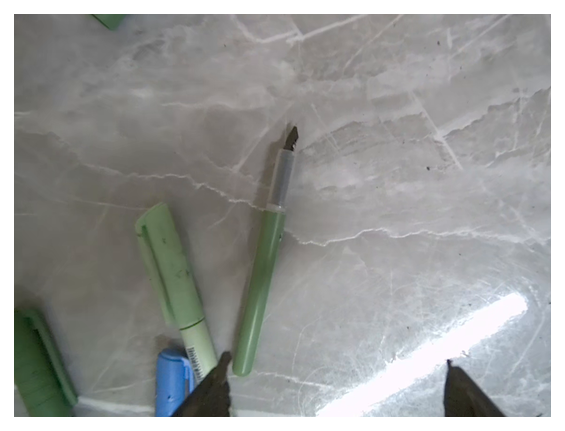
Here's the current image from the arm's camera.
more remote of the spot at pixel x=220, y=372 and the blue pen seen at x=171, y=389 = The blue pen seen at x=171, y=389
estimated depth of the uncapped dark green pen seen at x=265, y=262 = 168 millimeters
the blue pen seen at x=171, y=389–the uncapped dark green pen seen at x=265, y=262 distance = 71 millimeters
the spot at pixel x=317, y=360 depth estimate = 174 millimeters
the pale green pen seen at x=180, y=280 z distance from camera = 167 millimeters
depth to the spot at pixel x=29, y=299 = 182 millimeters
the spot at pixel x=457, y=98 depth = 167 millimeters
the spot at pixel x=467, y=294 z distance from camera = 169 millimeters
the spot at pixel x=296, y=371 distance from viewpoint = 175 millimeters
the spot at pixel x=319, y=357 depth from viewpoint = 174 millimeters
